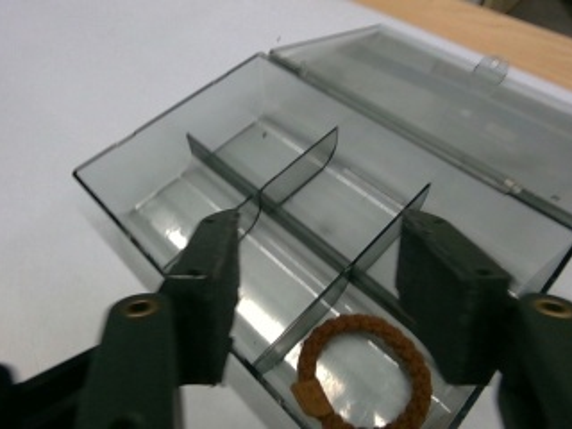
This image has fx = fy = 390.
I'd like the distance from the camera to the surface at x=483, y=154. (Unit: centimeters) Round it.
22 cm
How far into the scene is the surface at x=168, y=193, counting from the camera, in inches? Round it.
9 in
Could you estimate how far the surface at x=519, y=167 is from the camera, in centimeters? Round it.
21 cm
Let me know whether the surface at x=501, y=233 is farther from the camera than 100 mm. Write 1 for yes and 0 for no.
1
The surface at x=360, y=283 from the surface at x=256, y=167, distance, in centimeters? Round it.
10 cm
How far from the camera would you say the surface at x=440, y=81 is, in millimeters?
262 mm
